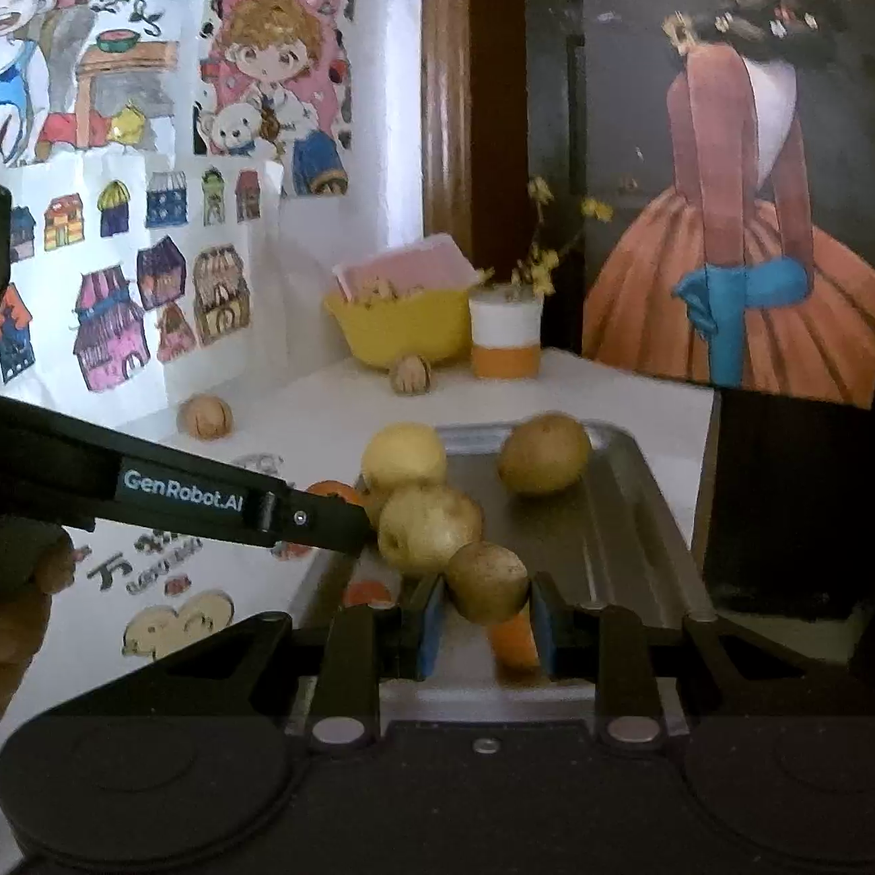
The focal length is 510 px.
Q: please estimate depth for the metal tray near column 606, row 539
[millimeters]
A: 290 millimeters
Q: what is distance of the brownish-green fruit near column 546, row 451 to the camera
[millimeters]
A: 315 millimeters
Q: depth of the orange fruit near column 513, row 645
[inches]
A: 7.9 inches
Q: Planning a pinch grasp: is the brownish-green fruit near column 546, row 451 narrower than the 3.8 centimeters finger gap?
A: No
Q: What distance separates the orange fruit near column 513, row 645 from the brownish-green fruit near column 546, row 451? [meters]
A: 0.145 meters
